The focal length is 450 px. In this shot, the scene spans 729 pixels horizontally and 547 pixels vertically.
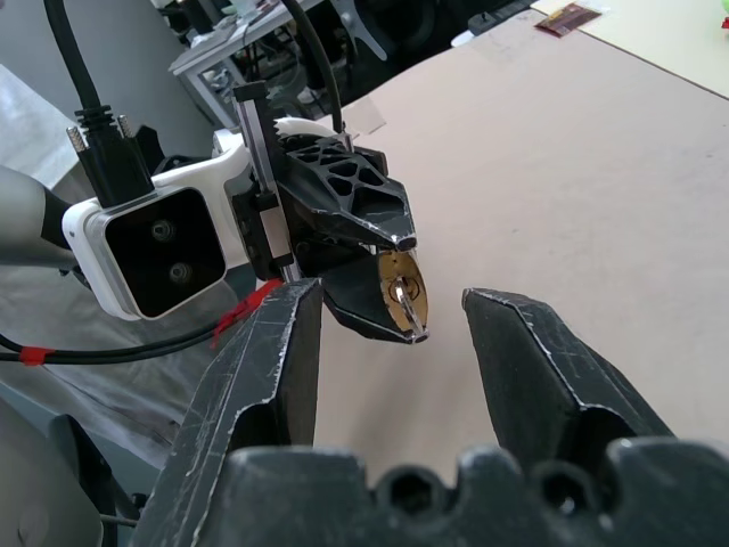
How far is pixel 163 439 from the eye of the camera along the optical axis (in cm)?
83.6

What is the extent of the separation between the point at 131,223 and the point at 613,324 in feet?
0.746

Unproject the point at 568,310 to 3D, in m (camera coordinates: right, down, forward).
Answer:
(0.116, 0.020, 0.248)

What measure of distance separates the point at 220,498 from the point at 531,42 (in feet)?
1.894

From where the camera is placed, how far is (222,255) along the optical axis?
178 millimetres

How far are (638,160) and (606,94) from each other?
0.104 m

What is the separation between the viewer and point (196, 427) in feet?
0.201

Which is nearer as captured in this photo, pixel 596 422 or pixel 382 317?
pixel 596 422

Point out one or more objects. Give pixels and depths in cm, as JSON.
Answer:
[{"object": "key", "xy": [409, 317], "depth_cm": 10.1}, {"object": "padlock", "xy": [400, 285], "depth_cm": 10.6}]

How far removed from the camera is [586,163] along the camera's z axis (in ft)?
1.071

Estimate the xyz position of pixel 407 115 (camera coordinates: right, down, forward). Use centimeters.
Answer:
(5.5, -18.2, 51.7)

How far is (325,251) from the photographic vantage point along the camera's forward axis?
0.550 ft

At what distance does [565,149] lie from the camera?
1.139 ft

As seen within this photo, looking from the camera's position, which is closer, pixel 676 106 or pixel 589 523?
pixel 589 523

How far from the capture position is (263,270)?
0.562 feet

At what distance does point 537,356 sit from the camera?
0.070 m

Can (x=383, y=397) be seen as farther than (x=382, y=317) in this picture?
Yes

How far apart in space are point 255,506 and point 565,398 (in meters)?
0.043
